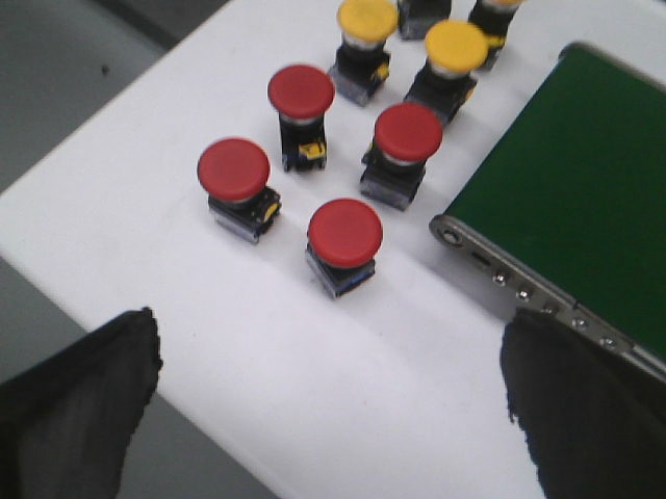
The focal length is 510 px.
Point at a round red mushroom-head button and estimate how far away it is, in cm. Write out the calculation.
Position in the image: (346, 228)
Endpoints: (308, 233), (382, 233)
Span in pixels = 382 − 308 = 74 px
True span ≈ 3.8 cm
Depth = focal length × true span / span in pixels = 510 × 3.8 / 74 = 26.2 cm
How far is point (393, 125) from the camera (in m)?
0.285
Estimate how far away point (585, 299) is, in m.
0.256
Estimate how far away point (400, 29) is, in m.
0.400
